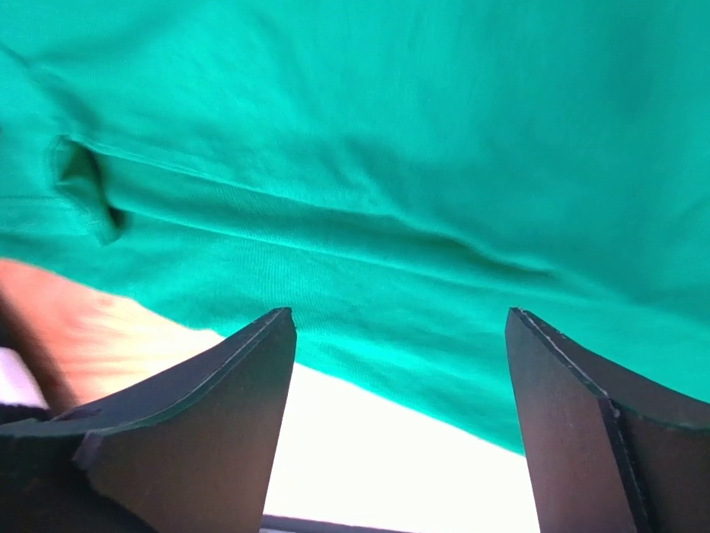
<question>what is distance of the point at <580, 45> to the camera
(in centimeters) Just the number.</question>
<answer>16.0</answer>
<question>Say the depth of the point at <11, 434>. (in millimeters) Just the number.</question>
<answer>46</answer>
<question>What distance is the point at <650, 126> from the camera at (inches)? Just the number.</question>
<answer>6.3</answer>
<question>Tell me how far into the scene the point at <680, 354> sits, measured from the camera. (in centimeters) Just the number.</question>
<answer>18.1</answer>
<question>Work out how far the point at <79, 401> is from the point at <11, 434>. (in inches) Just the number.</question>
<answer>16.6</answer>
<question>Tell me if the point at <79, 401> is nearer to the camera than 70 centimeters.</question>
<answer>yes</answer>
